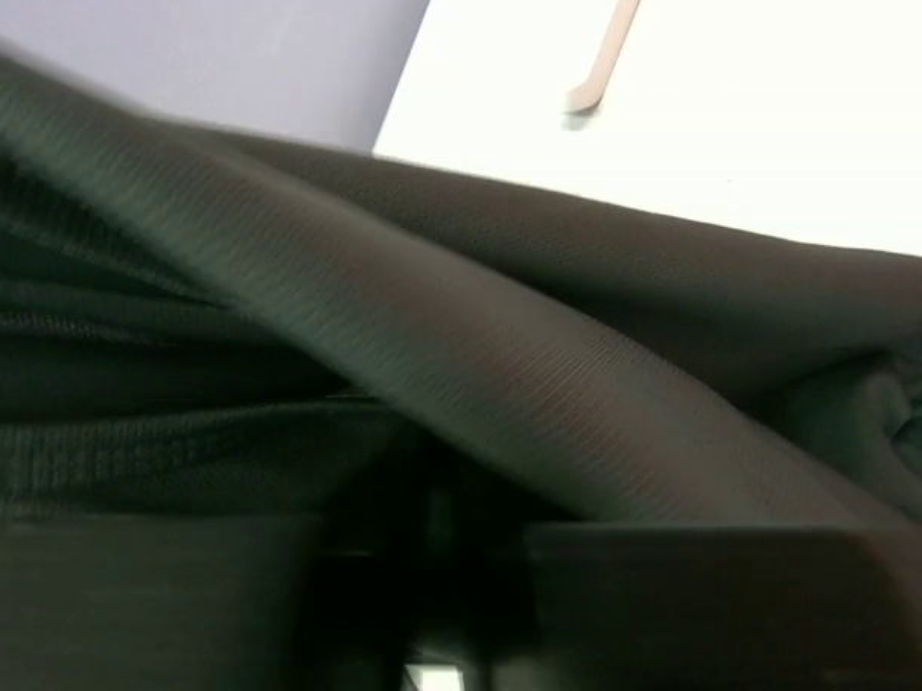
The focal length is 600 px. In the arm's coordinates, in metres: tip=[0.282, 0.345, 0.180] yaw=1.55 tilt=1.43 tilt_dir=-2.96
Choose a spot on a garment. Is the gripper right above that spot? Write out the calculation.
Garment: pixel (210, 324)
Where the gripper would land: (441, 407)
Offset right in the picture: about 0.015 m (measured parallel to the ground, though from here the point appears left of the landing spot)
Offset up in the picture: about -0.002 m
Picture right, in the arm's axes = (cos(yaw), sin(yaw)) = (cos(1.55), sin(1.55)) = (0.021, 1.000)
Picture up, in the arm's axes = (-sin(yaw), cos(yaw)) = (-1.000, 0.021)
Move = offset right * picture right + offset up * picture up = 0.015 * (0.021, 1.000) + (-0.002) * (-1.000, 0.021) = (0.002, 0.015) m
Target = tip + move = (0.282, 0.345) + (0.002, 0.015) = (0.284, 0.360) m
Distance to move = sqrt(0.002^2 + 0.015^2) = 0.015 m
Lined up (within 0.02 m)? 0.015 < 0.02, so yes
